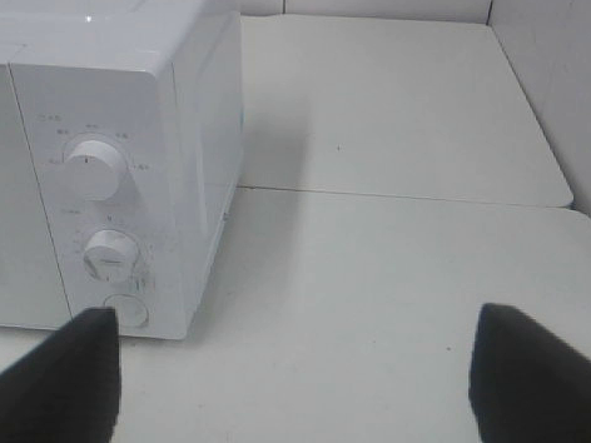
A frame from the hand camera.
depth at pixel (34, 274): 0.489 m
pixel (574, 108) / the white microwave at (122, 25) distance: 0.564 m
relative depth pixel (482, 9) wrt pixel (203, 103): 0.651 m
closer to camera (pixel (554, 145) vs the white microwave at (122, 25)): the white microwave at (122, 25)
